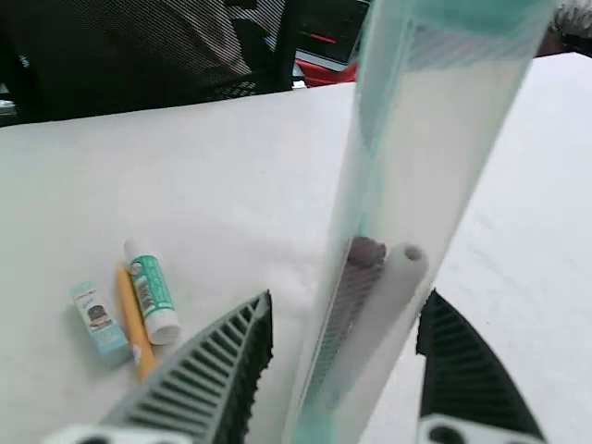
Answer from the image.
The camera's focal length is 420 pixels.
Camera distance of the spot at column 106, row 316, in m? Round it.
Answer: 0.24 metres.
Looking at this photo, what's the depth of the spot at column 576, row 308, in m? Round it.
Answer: 0.29 metres.
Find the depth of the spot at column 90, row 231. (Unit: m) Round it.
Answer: 0.31 metres.
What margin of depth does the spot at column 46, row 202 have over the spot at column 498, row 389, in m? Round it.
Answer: 0.24 metres.
